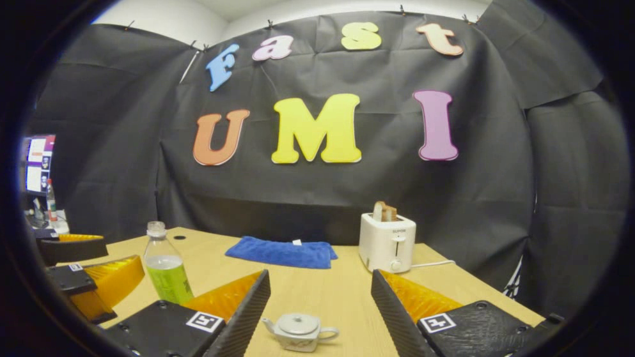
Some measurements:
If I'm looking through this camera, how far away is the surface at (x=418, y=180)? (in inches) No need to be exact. approximately 28 inches
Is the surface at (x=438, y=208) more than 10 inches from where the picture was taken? yes
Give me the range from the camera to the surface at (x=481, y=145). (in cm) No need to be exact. approximately 62 centimeters
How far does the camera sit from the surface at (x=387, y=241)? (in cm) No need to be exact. approximately 49 centimeters
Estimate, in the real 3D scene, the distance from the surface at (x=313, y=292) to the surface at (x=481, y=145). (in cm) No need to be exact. approximately 81 centimeters
